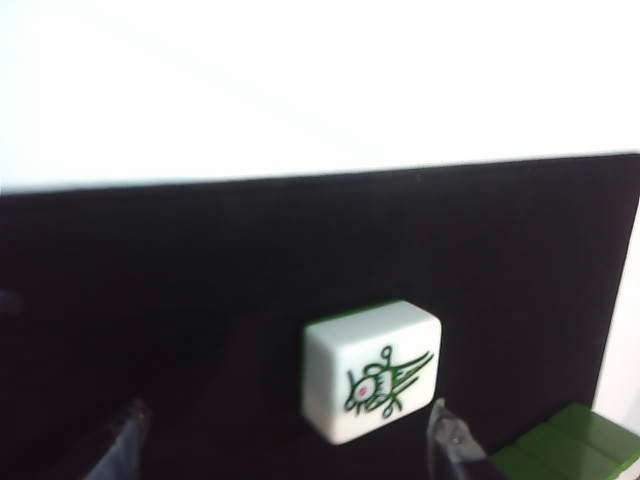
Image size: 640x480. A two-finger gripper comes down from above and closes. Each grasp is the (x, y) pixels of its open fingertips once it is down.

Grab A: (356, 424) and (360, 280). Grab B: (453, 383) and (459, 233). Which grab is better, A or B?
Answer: A

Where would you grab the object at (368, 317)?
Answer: [[364, 241], [372, 446]]

